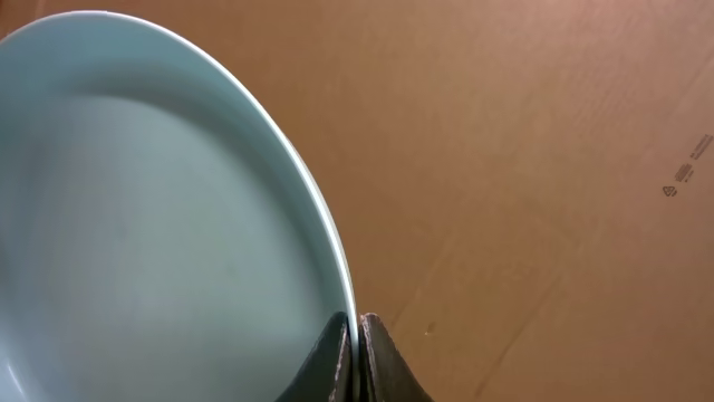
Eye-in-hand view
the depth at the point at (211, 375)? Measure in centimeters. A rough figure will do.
Estimated at 12 centimeters.
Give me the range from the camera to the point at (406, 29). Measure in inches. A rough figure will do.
Looks like 17 inches.
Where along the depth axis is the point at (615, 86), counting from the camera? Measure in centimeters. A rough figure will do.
Maybe 41 centimeters.
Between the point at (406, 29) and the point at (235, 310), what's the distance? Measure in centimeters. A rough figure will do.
That's roughly 40 centimeters.
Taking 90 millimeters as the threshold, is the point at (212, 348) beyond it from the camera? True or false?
True
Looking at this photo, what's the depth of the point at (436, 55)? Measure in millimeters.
Depth: 425 millimeters.
